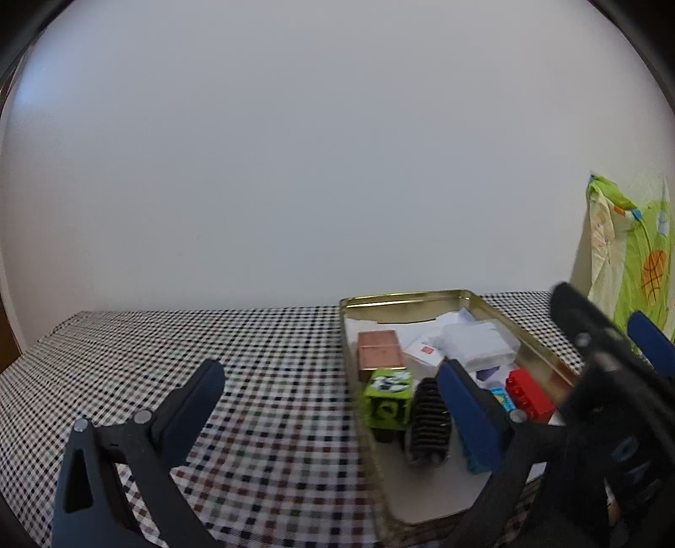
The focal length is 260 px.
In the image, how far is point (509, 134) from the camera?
33.4 cm

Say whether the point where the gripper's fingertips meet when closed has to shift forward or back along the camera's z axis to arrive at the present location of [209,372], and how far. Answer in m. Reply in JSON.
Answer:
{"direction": "back", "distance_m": 0.042}

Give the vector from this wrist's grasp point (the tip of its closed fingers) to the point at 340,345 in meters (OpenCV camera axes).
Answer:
(0.012, 0.040, 0.200)

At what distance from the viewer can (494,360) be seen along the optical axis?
0.701ft

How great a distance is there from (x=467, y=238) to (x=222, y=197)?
43.1 centimetres

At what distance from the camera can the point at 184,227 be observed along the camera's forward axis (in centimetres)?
40.6

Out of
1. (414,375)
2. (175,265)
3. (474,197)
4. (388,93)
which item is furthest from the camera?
(175,265)

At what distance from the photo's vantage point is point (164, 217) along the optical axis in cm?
39.8

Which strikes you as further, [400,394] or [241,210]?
[241,210]

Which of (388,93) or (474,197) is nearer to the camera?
(388,93)

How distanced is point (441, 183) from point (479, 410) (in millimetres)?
401

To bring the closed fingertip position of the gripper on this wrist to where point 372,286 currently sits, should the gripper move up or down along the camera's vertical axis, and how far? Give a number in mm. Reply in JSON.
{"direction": "up", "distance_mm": 36}

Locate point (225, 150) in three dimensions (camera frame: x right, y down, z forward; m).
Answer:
(-0.175, -0.225, 0.360)

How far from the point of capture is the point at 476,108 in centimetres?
32.1

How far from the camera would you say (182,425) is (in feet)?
0.212

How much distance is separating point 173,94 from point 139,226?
26.7 cm

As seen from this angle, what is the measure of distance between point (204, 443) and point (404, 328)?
281 mm

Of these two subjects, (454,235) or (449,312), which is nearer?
(449,312)

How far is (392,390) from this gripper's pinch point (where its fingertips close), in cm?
6.4

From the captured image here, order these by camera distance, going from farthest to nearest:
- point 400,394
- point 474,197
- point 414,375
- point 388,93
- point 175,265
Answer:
point 175,265
point 474,197
point 388,93
point 414,375
point 400,394

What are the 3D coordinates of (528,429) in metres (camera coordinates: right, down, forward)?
(0.059, 0.042, 0.051)

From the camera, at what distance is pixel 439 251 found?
0.422 metres

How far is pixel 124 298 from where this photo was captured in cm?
45.4

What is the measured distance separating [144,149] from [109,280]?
0.312m

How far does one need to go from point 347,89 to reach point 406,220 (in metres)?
0.240

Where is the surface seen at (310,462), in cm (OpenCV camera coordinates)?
(-1.6, 13.5, 16.6)

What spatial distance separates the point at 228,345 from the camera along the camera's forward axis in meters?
0.332
